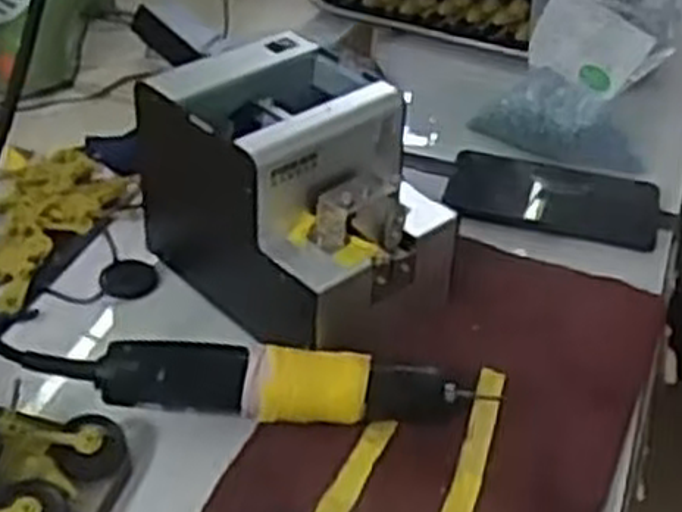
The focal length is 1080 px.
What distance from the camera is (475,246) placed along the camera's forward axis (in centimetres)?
79.1

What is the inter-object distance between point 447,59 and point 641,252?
0.324m

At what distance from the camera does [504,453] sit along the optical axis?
646 mm

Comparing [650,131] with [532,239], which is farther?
[650,131]

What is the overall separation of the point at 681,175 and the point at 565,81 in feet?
0.407

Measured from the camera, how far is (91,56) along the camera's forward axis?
105.5 cm

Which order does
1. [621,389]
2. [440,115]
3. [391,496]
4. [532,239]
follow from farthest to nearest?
[440,115] > [532,239] > [621,389] > [391,496]

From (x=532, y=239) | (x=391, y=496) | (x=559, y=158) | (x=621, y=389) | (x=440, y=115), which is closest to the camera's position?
(x=391, y=496)

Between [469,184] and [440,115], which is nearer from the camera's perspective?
[469,184]

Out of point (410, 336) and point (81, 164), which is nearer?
point (410, 336)

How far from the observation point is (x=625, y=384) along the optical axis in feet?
2.258

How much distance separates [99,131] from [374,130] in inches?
12.51

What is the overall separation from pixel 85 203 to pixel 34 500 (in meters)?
0.282

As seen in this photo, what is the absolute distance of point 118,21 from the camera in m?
1.061

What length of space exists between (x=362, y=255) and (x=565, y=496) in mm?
185

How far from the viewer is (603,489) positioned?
2.055 ft

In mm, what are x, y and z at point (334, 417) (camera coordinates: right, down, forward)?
(-3, 94, 649)

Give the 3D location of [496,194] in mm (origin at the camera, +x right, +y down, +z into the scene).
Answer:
(125, -49, 860)

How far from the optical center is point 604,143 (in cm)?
89.3

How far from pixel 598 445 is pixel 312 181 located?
238 millimetres

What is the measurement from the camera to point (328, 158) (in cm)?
68.1

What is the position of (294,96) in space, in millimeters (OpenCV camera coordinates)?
(-31, -109, 738)

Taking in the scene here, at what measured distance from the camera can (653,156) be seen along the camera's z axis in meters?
0.892
